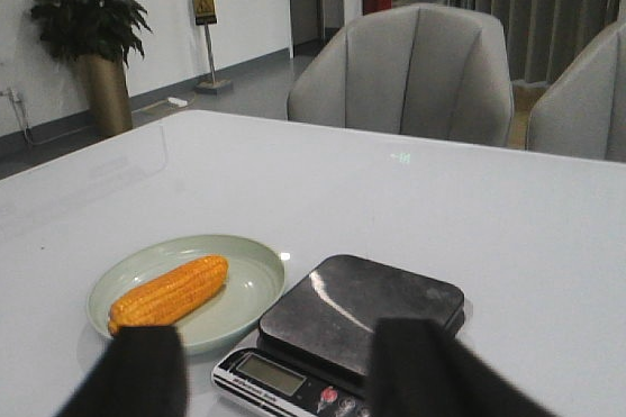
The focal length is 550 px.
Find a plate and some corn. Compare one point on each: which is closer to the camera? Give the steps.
Plate: at (252, 287), depth ≈ 57.0 cm
Corn: at (170, 297), depth ≈ 51.3 cm
Depths: 51.3 < 57.0
Closer to the camera: corn
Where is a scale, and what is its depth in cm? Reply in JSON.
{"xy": [297, 370], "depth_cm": 42.8}
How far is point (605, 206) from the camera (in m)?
0.667
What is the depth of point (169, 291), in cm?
51.4
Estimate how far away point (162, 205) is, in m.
0.795
